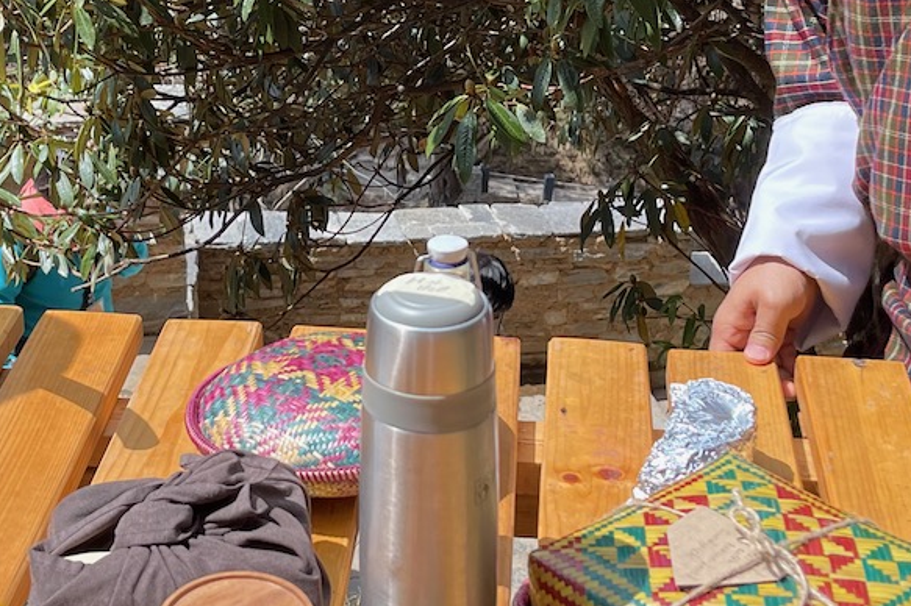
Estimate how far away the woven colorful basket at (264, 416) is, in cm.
173.0
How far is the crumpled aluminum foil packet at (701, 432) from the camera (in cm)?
168.0
